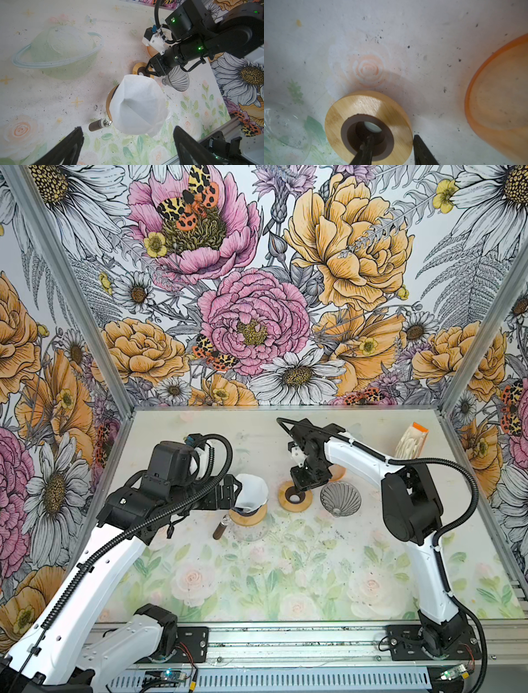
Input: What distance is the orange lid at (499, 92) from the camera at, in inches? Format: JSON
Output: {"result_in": 3.7}
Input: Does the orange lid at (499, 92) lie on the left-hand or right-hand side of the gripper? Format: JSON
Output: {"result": "right"}
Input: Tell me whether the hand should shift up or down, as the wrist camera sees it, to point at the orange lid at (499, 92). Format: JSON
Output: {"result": "up"}
